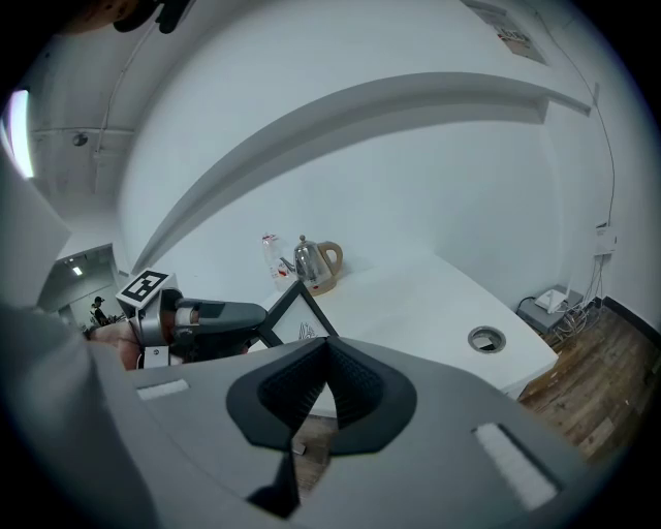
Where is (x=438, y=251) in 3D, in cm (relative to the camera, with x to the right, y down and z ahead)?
(46.1, -4.7, 59.5)

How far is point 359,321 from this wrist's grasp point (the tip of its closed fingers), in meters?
0.29

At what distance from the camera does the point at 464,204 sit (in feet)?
1.68

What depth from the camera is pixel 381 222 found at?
62.5cm

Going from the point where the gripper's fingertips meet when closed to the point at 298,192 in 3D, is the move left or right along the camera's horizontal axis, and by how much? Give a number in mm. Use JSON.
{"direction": "left", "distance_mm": 142}

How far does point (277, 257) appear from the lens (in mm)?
756

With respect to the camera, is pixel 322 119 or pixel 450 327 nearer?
pixel 450 327

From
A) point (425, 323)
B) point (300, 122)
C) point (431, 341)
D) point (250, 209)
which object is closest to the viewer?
point (431, 341)

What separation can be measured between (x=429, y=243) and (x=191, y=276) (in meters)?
1.69

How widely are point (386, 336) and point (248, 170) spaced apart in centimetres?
93.1

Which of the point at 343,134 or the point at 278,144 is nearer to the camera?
the point at 343,134

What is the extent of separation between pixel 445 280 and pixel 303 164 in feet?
2.34

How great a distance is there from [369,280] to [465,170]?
61.8 cm

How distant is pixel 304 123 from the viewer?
529 mm

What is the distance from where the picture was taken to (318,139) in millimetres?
581

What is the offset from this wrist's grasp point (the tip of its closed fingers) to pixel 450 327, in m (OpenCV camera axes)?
(0.236, 0.071, 0.137)

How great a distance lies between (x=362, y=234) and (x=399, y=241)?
0.531 ft

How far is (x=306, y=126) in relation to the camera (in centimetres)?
55.5

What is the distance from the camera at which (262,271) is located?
0.84 meters

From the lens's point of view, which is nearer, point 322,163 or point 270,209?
point 322,163

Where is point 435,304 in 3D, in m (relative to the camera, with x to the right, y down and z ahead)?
(0.245, 0.099, 0.323)

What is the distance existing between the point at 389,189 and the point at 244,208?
0.73 metres

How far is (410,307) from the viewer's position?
349mm

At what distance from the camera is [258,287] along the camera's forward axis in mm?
882

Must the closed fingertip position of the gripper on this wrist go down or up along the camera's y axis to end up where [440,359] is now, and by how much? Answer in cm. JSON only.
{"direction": "down", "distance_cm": 10.1}

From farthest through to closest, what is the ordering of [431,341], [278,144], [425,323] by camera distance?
1. [278,144]
2. [425,323]
3. [431,341]

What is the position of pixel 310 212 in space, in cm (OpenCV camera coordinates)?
(-9.6, -22.8, 68.5)
